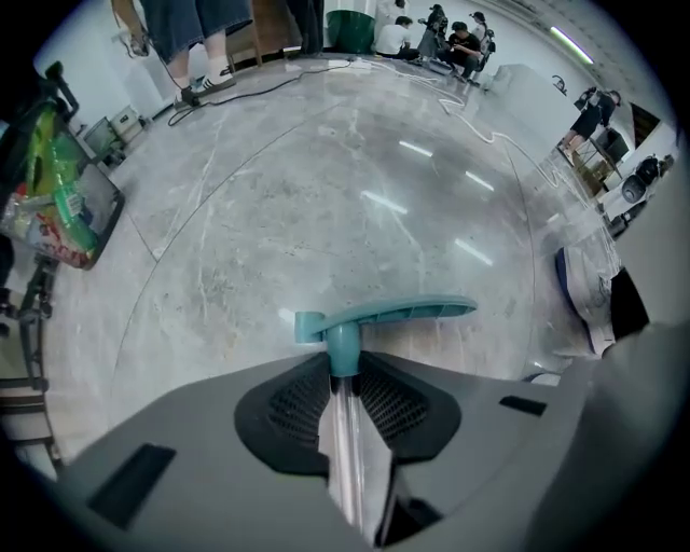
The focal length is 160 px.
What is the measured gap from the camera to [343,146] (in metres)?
0.186

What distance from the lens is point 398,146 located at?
0.191 metres

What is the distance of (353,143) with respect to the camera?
0.188 m

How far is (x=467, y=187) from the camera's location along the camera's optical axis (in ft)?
0.585

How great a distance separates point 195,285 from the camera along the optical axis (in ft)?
0.442

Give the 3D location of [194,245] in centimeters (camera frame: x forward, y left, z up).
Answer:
(14.5, 17.1, 3.5)

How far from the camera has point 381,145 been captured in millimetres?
190

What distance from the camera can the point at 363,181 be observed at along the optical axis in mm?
170

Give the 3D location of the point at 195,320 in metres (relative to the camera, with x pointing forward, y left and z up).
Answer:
(0.126, 0.150, -0.045)

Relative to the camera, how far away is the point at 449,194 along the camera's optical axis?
0.565 feet

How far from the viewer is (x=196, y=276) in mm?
137
